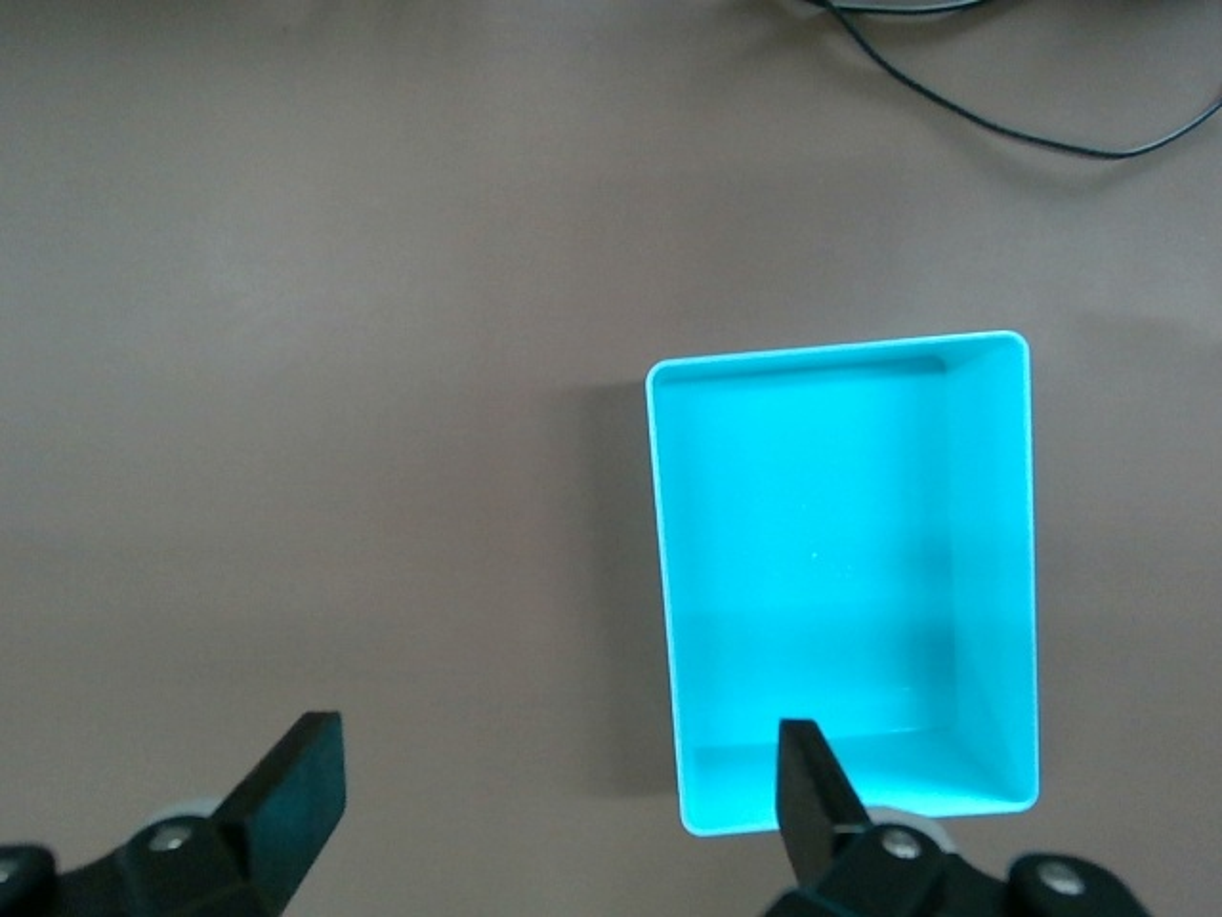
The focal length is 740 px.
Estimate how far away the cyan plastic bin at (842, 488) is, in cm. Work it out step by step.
True span: about 26.0 cm
Edges: (664, 597), (1032, 570)
Span in pixels = sqrt((1032 - 664)^2 + (597 - 570)^2) = 369 px
Depth = focal length * true span / span in pixels = 740 * 26.0 / 369 = 52.1 cm
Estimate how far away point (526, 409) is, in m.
0.57
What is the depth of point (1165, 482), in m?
0.57
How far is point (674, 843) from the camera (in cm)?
60.9
